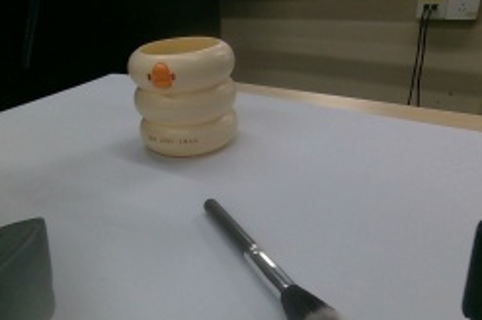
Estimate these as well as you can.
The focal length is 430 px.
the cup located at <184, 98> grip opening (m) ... 0.10
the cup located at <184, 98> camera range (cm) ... 38
